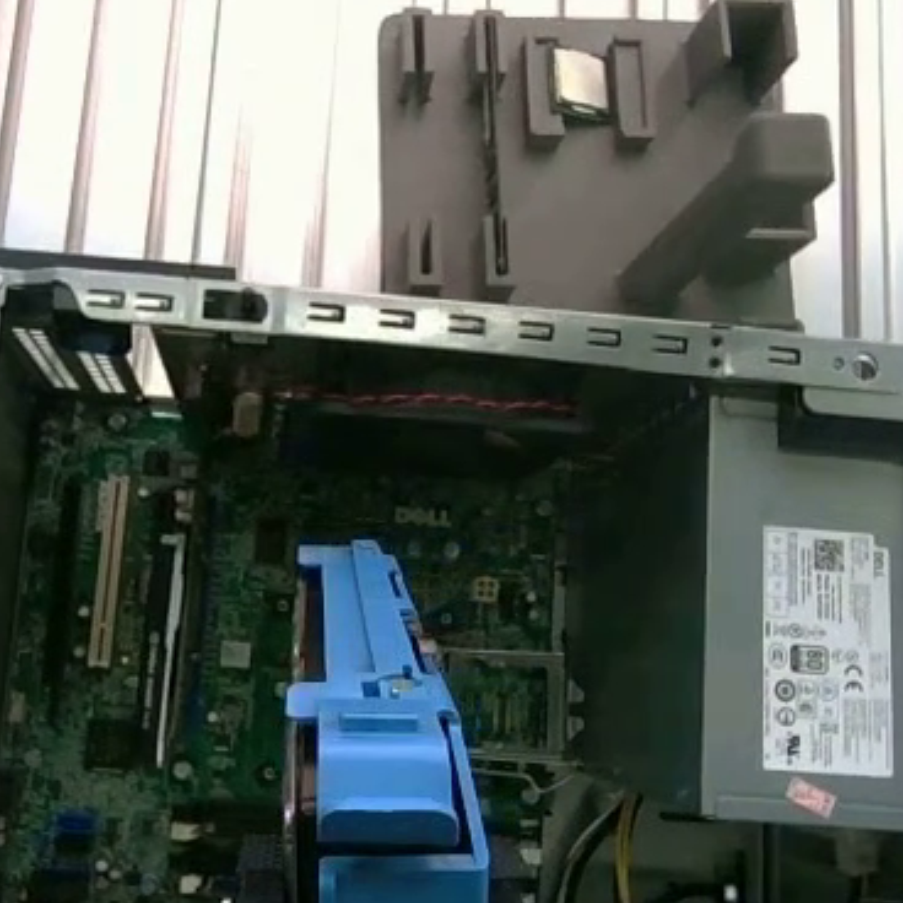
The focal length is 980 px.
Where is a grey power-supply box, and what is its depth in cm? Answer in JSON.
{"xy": [818, 629], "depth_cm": 31.1}
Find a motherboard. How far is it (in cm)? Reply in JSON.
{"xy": [244, 646], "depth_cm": 44.2}
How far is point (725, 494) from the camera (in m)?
0.317
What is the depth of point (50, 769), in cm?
42.9
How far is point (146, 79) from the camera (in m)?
0.502
